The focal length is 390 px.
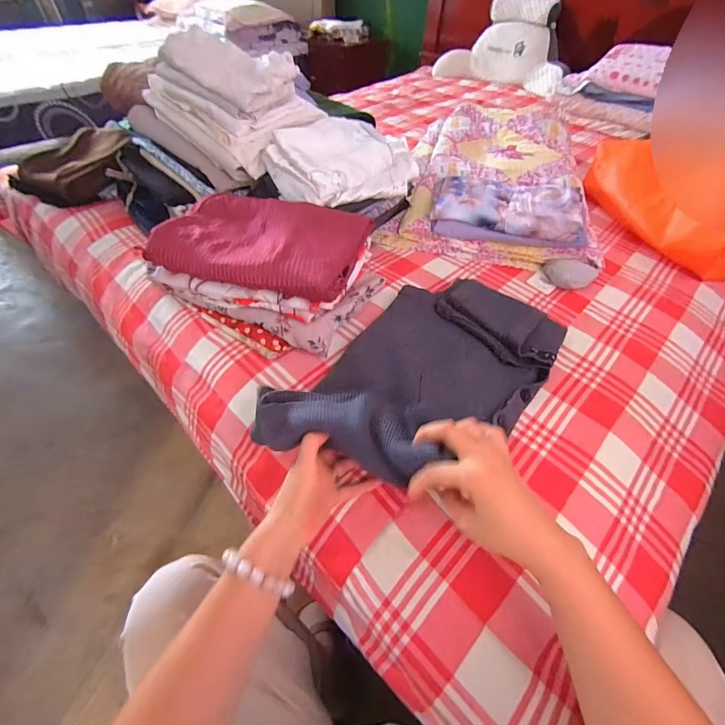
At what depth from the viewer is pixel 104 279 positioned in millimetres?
777

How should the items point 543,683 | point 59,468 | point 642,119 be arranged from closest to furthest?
1. point 543,683
2. point 59,468
3. point 642,119

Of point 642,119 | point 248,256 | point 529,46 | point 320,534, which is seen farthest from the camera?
point 529,46

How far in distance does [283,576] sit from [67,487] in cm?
91.3

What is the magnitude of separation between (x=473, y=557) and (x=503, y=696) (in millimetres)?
114

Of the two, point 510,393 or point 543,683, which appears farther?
point 510,393

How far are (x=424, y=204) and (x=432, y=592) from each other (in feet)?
2.408

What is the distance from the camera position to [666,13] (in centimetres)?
139.7

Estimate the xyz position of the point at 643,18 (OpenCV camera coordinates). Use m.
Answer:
(1.042, -1.279, 1.430)

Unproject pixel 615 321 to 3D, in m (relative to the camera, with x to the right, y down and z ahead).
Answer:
(0.445, -0.072, 0.677)

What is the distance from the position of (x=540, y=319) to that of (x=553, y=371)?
0.088m

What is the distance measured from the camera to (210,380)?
601mm

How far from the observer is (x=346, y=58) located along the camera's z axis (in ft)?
6.628

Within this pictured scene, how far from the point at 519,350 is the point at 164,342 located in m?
0.582

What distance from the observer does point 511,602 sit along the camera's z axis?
1.280 feet

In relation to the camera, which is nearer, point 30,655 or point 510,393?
point 510,393

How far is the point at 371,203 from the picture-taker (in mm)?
752

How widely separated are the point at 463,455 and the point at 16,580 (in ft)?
3.409

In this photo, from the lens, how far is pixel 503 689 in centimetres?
35.6

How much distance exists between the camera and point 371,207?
2.478 ft

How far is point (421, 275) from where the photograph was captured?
73.7cm

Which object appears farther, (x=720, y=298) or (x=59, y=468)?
(x=59, y=468)

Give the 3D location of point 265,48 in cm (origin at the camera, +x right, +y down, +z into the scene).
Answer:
(-56.8, -184.6, 226.5)
